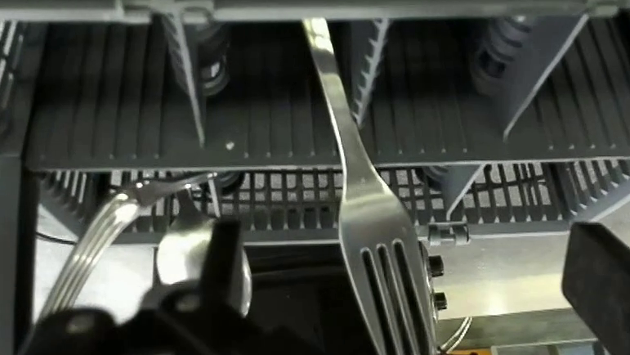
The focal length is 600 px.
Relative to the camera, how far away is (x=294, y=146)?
7.83 inches

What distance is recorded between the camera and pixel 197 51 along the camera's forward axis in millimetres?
178

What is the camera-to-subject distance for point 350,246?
19.0 cm

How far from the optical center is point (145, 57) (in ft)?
0.68

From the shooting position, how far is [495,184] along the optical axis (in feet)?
0.90

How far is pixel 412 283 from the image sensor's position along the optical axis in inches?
7.43

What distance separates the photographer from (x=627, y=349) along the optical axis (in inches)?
5.30

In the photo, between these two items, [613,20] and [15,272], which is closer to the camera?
[15,272]

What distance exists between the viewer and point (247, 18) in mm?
130

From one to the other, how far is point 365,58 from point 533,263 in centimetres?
61.6

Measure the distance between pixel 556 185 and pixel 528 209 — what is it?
0.059ft

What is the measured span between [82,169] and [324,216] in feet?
0.45

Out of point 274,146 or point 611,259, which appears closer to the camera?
point 611,259

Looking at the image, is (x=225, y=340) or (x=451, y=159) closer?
(x=225, y=340)

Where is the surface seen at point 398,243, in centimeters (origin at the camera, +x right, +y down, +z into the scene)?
(2.6, 2.1, 18.9)

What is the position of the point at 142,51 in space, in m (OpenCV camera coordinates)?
(-0.061, -0.044, 0.208)

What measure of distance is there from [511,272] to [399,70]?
0.59m
